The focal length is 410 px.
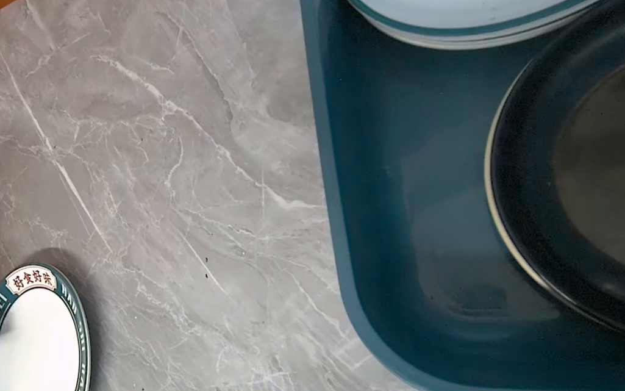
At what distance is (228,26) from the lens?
1.158ft

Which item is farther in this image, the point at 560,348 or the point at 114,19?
the point at 114,19

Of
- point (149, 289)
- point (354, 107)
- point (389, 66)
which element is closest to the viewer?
point (354, 107)

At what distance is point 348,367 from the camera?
0.864 feet

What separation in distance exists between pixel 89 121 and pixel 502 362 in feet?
1.279

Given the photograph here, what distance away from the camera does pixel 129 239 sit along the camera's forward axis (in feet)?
1.127

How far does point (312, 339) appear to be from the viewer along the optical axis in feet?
0.900

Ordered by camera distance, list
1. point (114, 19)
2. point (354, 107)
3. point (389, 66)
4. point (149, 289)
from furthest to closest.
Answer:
1. point (114, 19)
2. point (149, 289)
3. point (389, 66)
4. point (354, 107)

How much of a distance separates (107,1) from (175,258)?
0.283 meters

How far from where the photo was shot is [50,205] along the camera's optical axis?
0.389m

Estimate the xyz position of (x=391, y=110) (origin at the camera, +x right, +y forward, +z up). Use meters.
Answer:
(0.045, 0.281, 0.048)

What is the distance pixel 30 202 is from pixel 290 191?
12.26 inches

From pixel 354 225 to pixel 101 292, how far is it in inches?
10.09

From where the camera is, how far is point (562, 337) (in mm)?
228

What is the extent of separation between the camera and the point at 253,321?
0.951ft

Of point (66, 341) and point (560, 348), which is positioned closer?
point (560, 348)

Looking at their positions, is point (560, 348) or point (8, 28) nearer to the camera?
point (560, 348)

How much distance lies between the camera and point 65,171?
390 millimetres

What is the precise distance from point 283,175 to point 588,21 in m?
0.173

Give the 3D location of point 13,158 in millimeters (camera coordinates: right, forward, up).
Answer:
(-355, 428, 44)

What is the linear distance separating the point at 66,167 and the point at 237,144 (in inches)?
8.24

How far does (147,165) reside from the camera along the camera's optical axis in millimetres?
354

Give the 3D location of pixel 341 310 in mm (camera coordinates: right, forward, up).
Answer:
(16, 273, -69)
